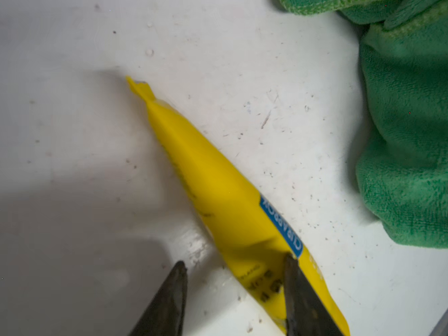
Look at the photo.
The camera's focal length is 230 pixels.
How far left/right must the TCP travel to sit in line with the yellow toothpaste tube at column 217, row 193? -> Left 0.6 centimeters.
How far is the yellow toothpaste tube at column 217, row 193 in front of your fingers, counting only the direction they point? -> 0.8 centimeters.
